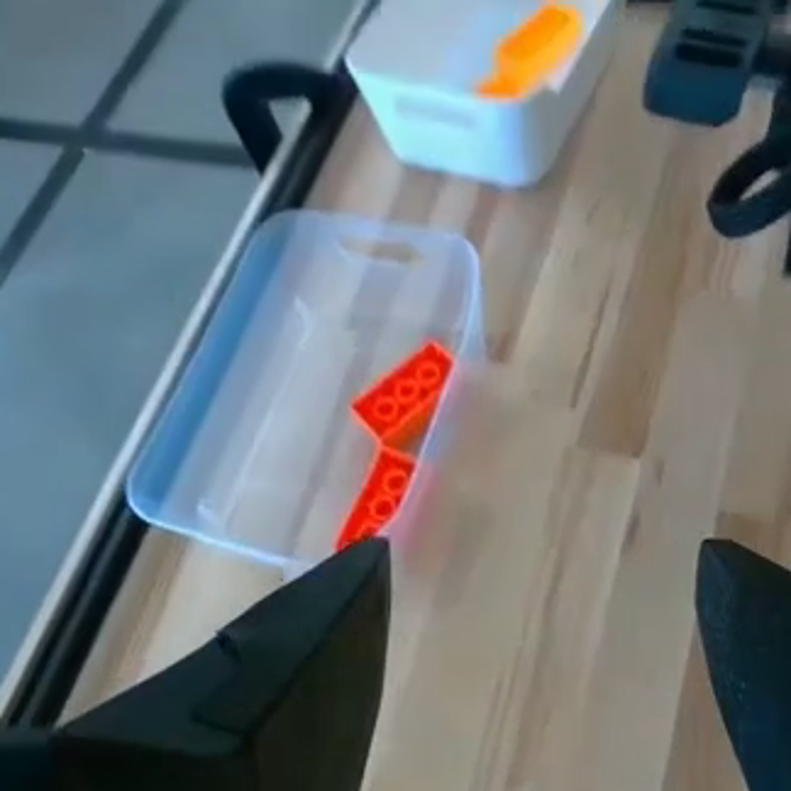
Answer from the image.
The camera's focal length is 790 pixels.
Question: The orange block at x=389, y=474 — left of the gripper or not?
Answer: yep

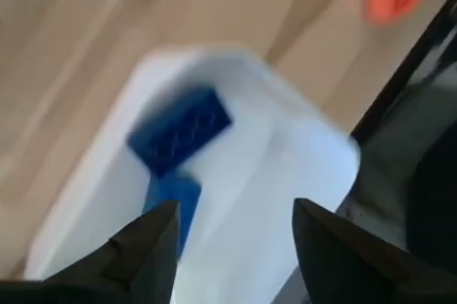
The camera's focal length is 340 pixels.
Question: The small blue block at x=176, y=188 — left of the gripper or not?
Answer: yep

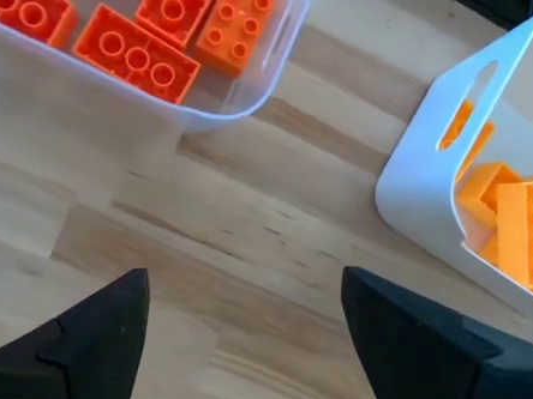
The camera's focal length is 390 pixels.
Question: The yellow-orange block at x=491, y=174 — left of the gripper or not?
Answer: nope

